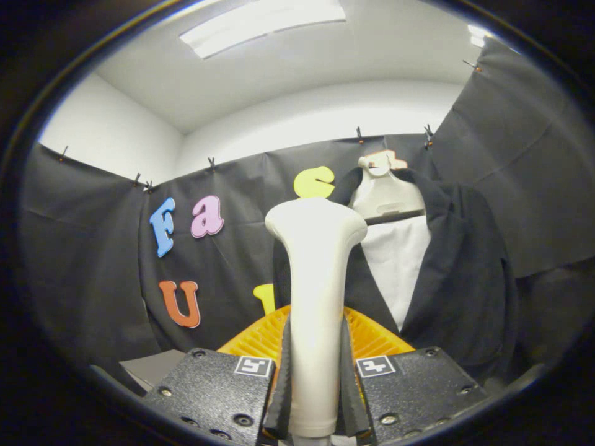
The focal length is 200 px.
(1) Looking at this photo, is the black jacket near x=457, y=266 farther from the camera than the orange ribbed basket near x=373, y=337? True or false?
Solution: True
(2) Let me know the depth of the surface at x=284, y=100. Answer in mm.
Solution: ~1218 mm
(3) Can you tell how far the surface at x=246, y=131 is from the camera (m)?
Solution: ~1.20 m
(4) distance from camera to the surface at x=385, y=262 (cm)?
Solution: ~25 cm
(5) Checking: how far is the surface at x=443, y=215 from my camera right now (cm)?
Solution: ~23 cm
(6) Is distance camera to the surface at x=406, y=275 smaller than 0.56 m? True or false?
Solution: True
